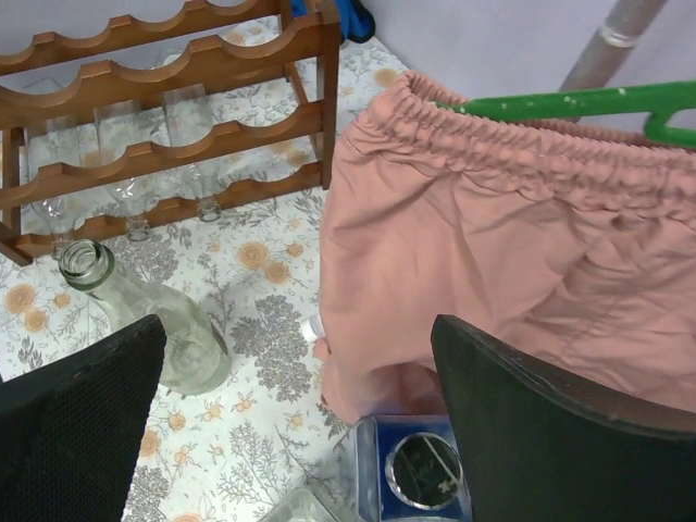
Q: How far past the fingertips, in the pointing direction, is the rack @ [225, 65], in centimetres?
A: Around 33.3 cm.
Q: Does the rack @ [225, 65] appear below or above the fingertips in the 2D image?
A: Above.
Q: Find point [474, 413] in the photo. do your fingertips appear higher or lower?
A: Higher.
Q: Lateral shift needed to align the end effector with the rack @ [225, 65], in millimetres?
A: Left 70 mm.
